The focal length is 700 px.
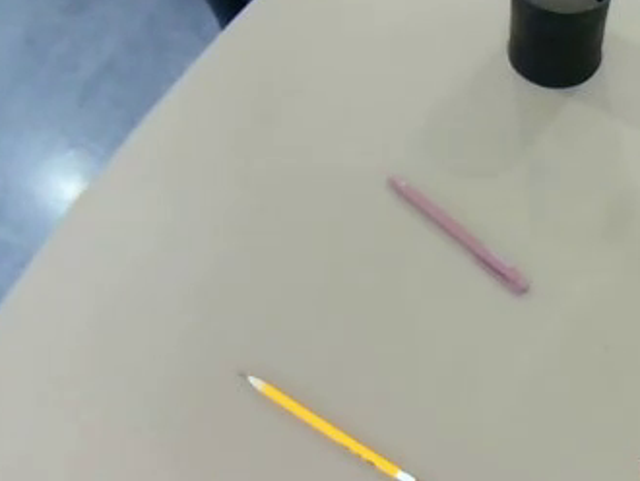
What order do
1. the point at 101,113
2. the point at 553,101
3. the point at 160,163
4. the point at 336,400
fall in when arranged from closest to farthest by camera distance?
the point at 336,400, the point at 553,101, the point at 160,163, the point at 101,113

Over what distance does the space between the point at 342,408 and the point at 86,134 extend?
1619mm

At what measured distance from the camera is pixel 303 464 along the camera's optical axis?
19.32 inches

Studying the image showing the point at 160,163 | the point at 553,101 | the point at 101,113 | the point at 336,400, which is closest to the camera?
the point at 336,400

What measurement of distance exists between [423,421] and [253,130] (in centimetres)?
29.0

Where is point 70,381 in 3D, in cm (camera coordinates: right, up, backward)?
(-21.3, -11.3, -56.3)

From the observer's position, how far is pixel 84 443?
539mm

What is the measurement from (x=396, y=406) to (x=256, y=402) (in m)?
0.106

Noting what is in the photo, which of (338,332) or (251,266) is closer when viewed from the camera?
(338,332)

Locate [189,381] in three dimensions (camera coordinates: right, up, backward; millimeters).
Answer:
(-104, -107, -537)

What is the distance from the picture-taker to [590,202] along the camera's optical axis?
1.689ft

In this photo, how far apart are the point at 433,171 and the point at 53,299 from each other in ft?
1.138

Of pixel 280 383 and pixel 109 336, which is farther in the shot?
pixel 109 336

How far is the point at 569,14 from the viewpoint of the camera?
473mm

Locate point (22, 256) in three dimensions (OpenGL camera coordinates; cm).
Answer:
(-81.7, -3.2, -181.6)

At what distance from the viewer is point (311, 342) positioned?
0.526 metres

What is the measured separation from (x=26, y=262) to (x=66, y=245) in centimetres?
132.1

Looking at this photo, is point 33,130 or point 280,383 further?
point 33,130

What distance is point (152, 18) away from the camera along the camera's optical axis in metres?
2.019

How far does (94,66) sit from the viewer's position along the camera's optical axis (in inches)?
78.94

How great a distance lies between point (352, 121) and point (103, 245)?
24.1cm

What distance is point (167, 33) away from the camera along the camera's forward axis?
77.80 inches

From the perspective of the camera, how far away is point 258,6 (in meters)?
0.666
